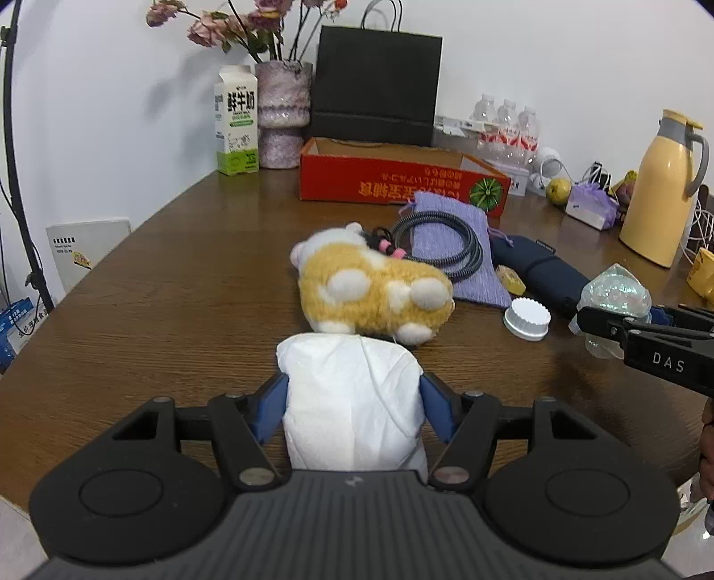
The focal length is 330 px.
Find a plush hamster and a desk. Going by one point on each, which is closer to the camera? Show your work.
Plush hamster: pixel (372, 296), depth ~ 19.6 cm
Desk: pixel (178, 290), depth ~ 26.3 cm
Comparison: 19.6 < 26.3
Closer to the camera: plush hamster
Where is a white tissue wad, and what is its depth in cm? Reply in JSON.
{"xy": [350, 401], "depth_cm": 13.3}
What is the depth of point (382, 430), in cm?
12.6
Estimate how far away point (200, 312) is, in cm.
24.2
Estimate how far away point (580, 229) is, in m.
0.538
